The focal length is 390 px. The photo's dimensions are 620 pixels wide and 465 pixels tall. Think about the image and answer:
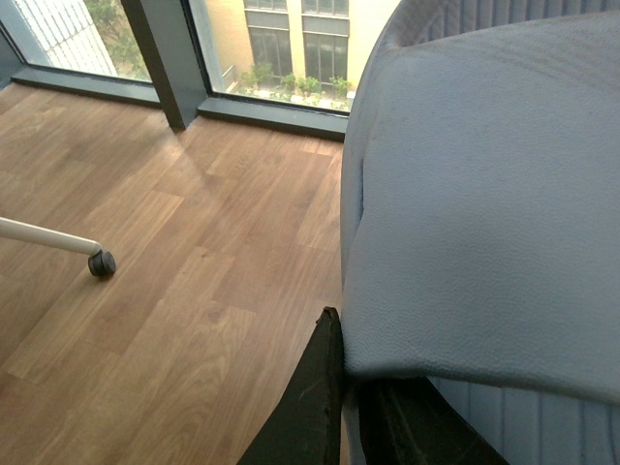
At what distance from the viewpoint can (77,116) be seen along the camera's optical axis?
124.6cm

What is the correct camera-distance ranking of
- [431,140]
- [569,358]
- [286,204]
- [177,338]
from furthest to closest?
1. [286,204]
2. [177,338]
3. [431,140]
4. [569,358]

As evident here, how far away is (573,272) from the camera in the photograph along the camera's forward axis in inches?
2.73

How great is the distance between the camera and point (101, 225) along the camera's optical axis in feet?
3.056

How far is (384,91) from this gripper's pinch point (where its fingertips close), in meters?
0.065

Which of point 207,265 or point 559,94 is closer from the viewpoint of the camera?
point 559,94

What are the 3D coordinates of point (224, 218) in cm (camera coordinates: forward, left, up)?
(91.3, 20.1, 4.6)

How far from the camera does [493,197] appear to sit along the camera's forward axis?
79 mm

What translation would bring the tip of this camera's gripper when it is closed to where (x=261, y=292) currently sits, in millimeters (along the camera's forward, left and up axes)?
(672, 105, -87)

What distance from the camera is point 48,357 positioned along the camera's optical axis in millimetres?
724

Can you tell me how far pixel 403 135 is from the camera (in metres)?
0.096

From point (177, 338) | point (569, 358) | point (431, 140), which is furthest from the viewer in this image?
point (177, 338)

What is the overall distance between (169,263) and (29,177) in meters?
0.567

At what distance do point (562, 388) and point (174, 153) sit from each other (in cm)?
113.2

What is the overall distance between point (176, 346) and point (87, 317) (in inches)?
8.38

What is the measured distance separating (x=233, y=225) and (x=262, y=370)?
14.07 inches

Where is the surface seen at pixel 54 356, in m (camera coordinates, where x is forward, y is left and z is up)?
(0.726, 0.483, -0.224)

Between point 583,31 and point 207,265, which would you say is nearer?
point 583,31

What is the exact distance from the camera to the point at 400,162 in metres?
0.090

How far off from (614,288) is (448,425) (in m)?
0.039

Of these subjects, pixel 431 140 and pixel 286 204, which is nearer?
pixel 431 140

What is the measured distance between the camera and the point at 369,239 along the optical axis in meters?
0.083

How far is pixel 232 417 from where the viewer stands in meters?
0.622

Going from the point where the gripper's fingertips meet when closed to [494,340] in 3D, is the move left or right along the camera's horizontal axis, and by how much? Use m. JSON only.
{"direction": "right", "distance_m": 0.022}

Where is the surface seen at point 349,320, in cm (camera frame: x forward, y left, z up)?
(8.0, -0.8, -1.7)

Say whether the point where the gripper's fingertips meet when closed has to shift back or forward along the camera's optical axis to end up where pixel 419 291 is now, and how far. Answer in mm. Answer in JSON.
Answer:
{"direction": "back", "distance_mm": 31}

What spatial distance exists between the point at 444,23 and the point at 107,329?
79.7 cm
